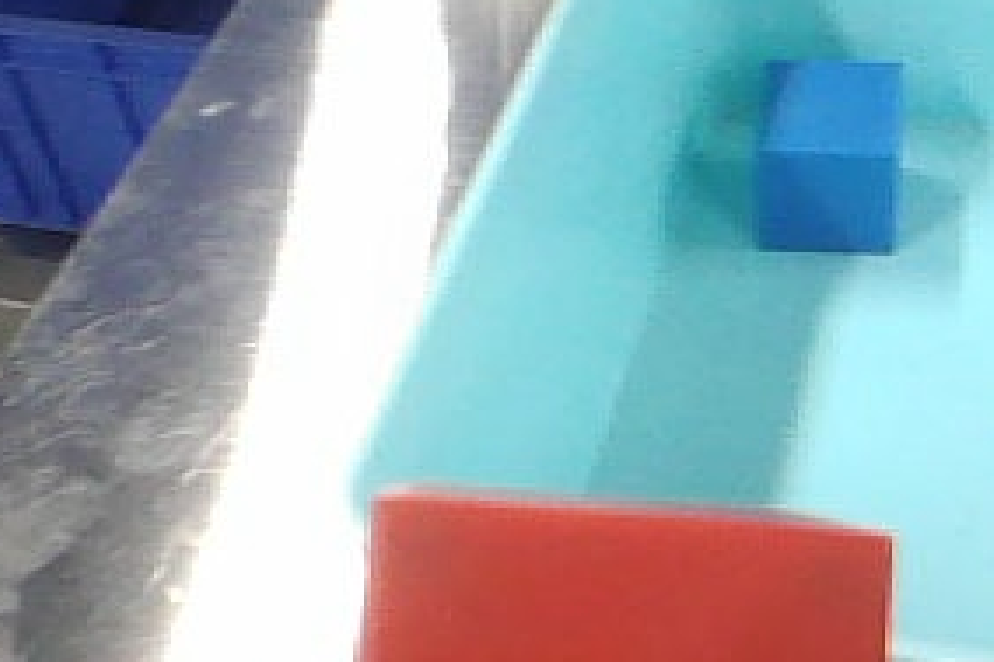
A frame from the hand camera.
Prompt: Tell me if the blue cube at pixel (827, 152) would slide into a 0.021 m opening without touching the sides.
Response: no

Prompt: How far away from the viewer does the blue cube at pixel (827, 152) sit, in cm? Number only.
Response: 41.6

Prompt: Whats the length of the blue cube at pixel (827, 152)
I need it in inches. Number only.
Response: 1.9

